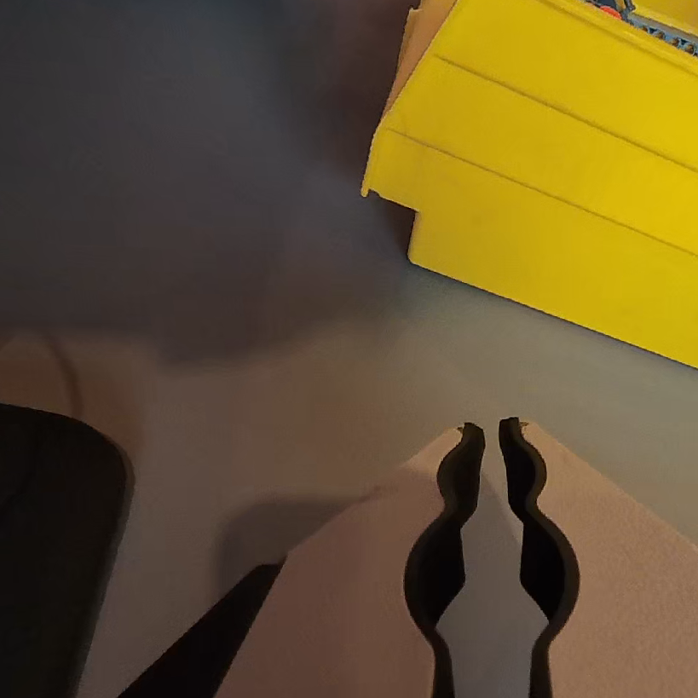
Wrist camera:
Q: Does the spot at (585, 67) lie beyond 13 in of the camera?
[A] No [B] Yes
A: [A]
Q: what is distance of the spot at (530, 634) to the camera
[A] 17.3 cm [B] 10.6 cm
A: [A]
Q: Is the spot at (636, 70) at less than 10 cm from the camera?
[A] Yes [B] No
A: [B]
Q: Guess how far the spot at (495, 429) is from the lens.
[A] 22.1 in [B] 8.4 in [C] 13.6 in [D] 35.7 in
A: [B]
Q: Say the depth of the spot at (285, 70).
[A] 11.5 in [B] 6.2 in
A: [A]
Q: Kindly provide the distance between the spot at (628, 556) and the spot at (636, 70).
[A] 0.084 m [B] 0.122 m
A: [B]
